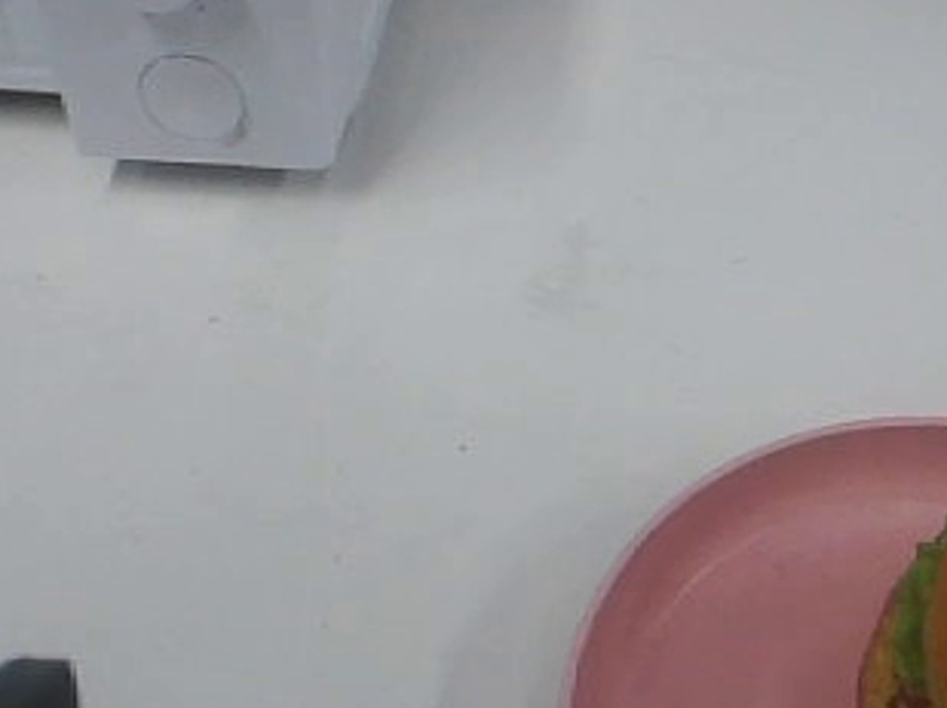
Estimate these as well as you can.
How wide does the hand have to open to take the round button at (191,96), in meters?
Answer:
0.03m, roughly.
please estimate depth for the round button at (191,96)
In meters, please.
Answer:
The depth is 0.51m.
